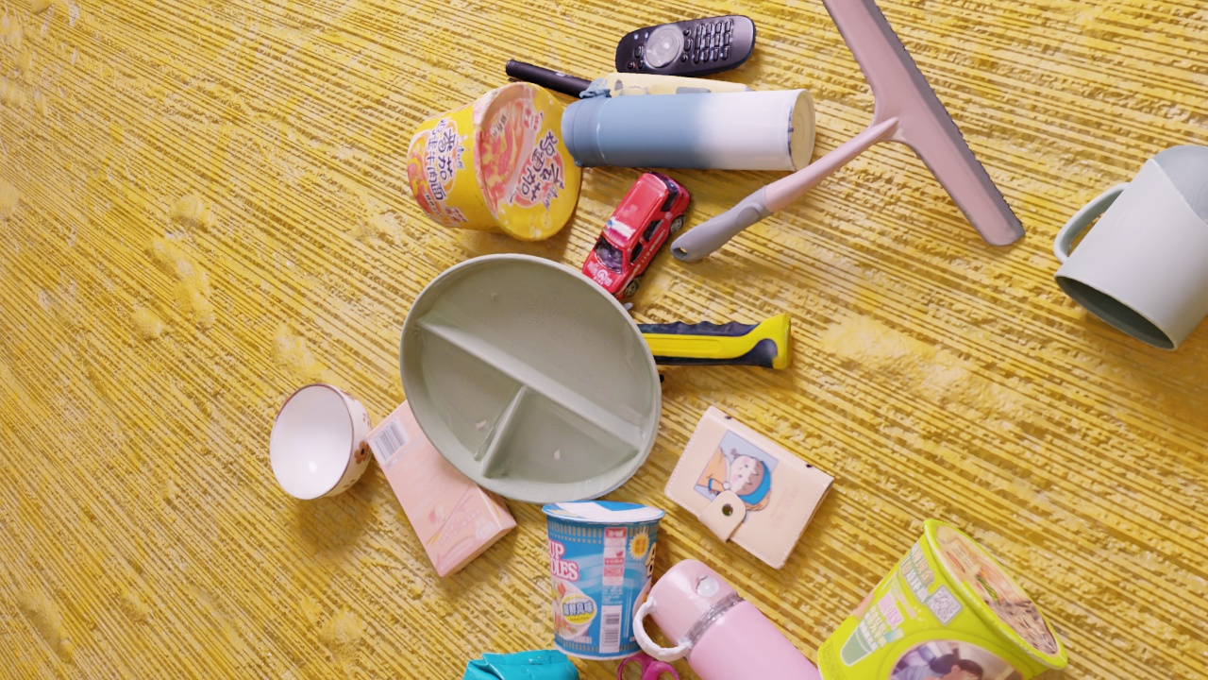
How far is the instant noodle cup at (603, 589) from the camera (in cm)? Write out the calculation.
Edge pixels: (602, 500), (602, 659)
True span across the view ≈ 12.6 cm
Span in the image = 659 - 500 = 159 px
Focal length ≈ 870 px
Depth = focal length · true span / span in the image = 870 · 12.6 / 159 = 68.9 cm
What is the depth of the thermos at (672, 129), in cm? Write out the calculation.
Edge pixels: (560, 129), (815, 129)
True span across the view ≈ 21.7 cm
Span in the image = 815 - 560 = 255 px
Depth = focal length · true span / span in the image = 870 · 21.7 / 255 = 74.0 cm
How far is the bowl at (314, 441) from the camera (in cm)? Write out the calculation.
Edge pixels: (318, 383), (318, 498)
True span across the view ≈ 11.6 cm
Span in the image = 498 - 383 = 115 px
Depth = focal length · true span / span in the image = 870 · 11.6 / 115 = 87.8 cm
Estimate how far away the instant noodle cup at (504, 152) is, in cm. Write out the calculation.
Edge pixels: (406, 169), (582, 170)
True span across the view ≈ 16.1 cm
Span in the image = √((582 - 406)² + (170 - 169)²) = 176 px
Depth = focal length · true span / span in the image = 870 · 16.1 / 176 = 79.6 cm
